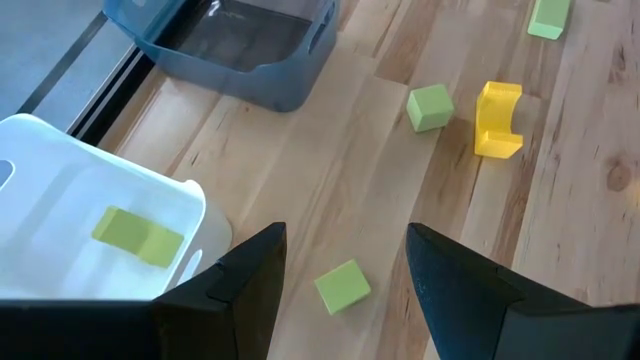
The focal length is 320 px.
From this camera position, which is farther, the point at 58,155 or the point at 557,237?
the point at 58,155

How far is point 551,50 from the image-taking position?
33.3 centimetres

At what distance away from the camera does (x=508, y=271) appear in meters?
0.074

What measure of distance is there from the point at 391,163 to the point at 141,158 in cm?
24.9

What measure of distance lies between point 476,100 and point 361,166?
0.442 feet

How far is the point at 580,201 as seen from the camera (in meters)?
0.277

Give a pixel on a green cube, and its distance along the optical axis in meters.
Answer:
[341,286], 0.252 meters

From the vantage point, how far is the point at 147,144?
331mm

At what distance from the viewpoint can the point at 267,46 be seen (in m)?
0.363

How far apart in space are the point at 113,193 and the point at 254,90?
16.8 centimetres

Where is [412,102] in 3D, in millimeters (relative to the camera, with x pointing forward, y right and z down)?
(299, 83, -74)

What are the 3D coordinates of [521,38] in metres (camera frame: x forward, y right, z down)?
(0.342, 0.212, -0.154)

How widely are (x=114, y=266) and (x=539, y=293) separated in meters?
0.322

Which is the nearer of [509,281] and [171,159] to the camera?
[509,281]

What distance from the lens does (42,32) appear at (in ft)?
5.869

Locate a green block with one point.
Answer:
[139,237]

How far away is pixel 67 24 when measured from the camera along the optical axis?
1798 mm

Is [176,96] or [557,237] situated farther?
[176,96]

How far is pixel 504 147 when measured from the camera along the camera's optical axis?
27.8 centimetres
